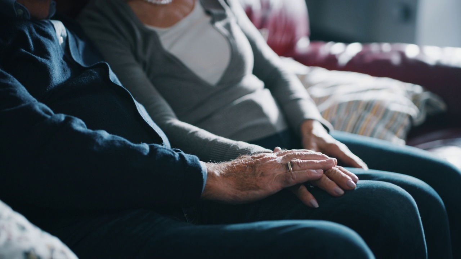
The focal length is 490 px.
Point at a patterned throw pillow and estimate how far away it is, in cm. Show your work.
Location: (368, 101)
Edges: (286, 67), (445, 109)
Span in pixels = √((445 - 286)² + (109 - 67)²) = 164 px
Actual span ≈ 38.0 cm
Distance from the camera = focal length × actual span / span in pixels = 490 × 38.0 / 164 = 113.5 cm
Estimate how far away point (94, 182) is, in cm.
60.1
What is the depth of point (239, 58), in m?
0.938
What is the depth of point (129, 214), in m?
0.616
